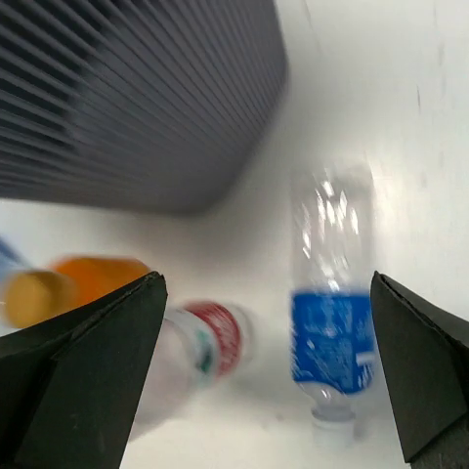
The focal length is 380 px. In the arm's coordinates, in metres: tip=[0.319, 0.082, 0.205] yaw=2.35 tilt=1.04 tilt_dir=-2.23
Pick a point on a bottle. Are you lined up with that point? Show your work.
Bottle: at (334, 352)
Spot straight below the gripper: (314, 287)
Error right in the picture ≈ 0.013 m
Error up in the picture ≈ -0.045 m
Picture right, in the arm's axes = (cos(yaw), sin(yaw)) = (cos(2.35), sin(2.35)) = (-0.703, 0.711)
Picture up, in the arm's axes = (-sin(yaw), cos(yaw)) = (-0.711, -0.703)
Move = error right · picture right + error up · picture up = 0.013 · (-0.703, 0.711) + (-0.045) · (-0.711, -0.703) = (0.023, 0.041) m
Target = tip + move = (0.319, 0.082) + (0.023, 0.041) = (0.342, 0.123) m
Distance to move = √(0.023² + 0.041²) = 0.047 m
Lined up (within 0.02 m)? 0.047 ≥ 0.02, so no
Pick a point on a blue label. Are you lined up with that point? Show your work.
Blue label: at (332, 324)
Spot straight below the gripper: (314, 287)
Error right in the picture ≈ 0.012 m
Error up in the picture ≈ -0.026 m
Picture right, in the arm's axes = (cos(yaw), sin(yaw)) = (cos(2.35), sin(2.35)) = (-0.703, 0.711)
Picture up, in the arm's axes = (-sin(yaw), cos(yaw)) = (-0.711, -0.703)
Move = error right · picture right + error up · picture up = 0.012 · (-0.703, 0.711) + (-0.026) · (-0.711, -0.703) = (0.010, 0.027) m
Target = tip + move = (0.319, 0.082) + (0.010, 0.027) = (0.329, 0.109) m
Distance to move = √(0.010² + 0.027²) = 0.029 m
Lined up (within 0.02 m)? 0.029 ≥ 0.02, so no
